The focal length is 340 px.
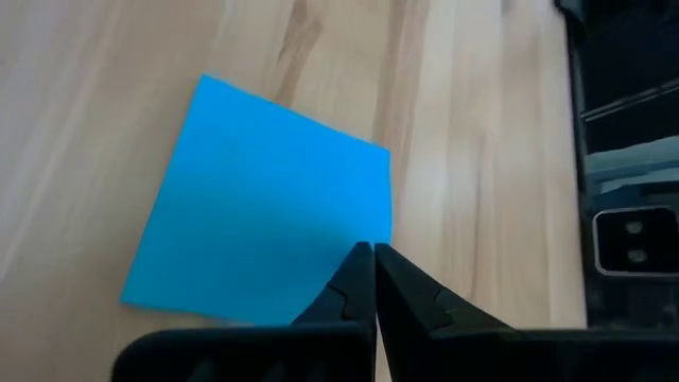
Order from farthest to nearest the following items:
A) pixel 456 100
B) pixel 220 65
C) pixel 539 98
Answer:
pixel 539 98
pixel 456 100
pixel 220 65

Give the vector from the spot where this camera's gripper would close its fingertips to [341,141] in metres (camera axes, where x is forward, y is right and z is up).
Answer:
(0.021, -0.011, 0.039)

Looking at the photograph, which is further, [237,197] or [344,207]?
[344,207]

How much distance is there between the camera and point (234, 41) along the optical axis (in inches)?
4.70

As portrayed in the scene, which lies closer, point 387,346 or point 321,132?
point 387,346

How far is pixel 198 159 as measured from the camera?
0.10m

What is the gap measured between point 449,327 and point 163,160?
0.09 m

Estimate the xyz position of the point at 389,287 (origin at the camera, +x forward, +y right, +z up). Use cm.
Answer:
(8.3, 1.2, -2.2)

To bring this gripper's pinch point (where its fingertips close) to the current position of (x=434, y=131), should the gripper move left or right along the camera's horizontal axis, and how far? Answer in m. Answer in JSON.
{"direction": "right", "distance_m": 0.035}

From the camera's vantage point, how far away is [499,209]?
0.607 ft

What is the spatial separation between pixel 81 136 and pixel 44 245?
29 mm

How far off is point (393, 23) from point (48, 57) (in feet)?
0.45

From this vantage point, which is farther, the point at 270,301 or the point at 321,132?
the point at 321,132

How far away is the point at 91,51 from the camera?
0.10 metres

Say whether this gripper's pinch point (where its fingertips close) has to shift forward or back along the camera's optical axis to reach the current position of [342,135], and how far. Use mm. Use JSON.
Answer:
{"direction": "forward", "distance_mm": 22}

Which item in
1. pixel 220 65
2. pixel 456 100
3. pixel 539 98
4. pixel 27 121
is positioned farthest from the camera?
pixel 539 98

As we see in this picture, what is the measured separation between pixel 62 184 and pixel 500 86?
0.22 m

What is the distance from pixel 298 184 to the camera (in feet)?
0.38

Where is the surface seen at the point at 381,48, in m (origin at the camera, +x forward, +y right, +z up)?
(0.160, 0.018, 0.068)

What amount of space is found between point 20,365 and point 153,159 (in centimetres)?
5.4

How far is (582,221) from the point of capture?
236mm

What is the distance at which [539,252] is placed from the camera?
0.648 ft

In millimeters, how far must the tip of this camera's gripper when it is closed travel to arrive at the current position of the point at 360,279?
31

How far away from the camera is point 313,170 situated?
0.12 m

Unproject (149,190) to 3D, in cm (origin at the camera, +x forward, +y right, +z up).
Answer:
(9.5, -5.3, 0.1)

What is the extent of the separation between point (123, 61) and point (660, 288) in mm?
282

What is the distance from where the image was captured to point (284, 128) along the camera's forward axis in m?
0.12
